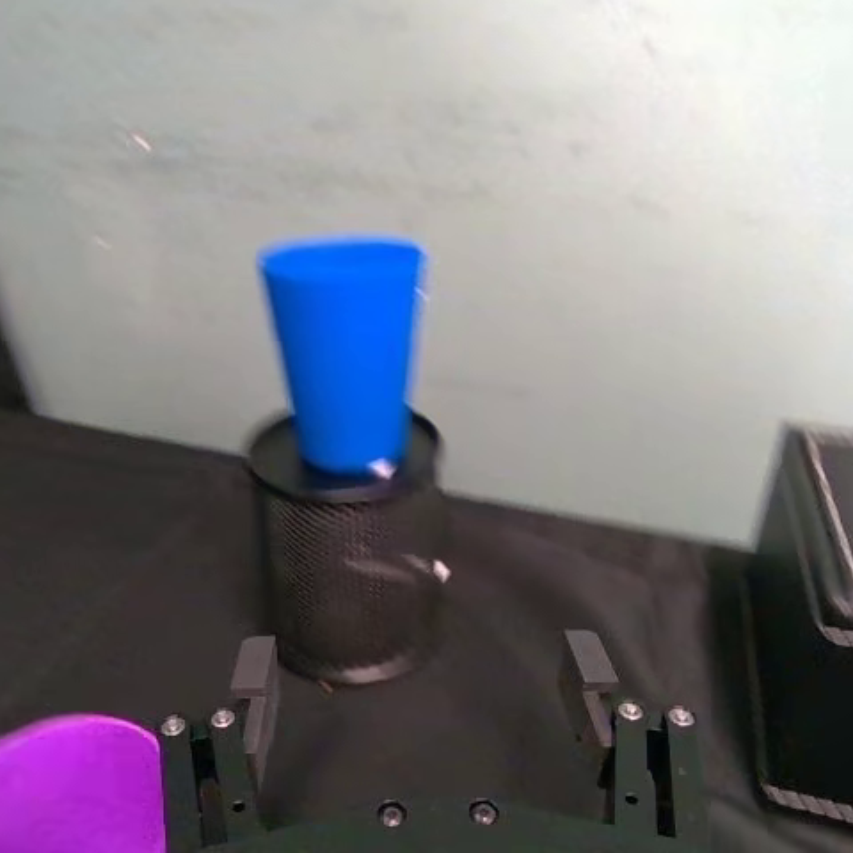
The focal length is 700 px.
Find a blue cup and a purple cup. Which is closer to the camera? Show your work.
Blue cup: at (340, 292), depth ≈ 23.7 cm
Purple cup: at (71, 782), depth ≈ 19.2 cm
Compare the depths: 19.2 < 23.7
Answer: purple cup
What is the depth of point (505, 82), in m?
0.564
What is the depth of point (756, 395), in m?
0.590
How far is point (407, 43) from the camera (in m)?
0.582
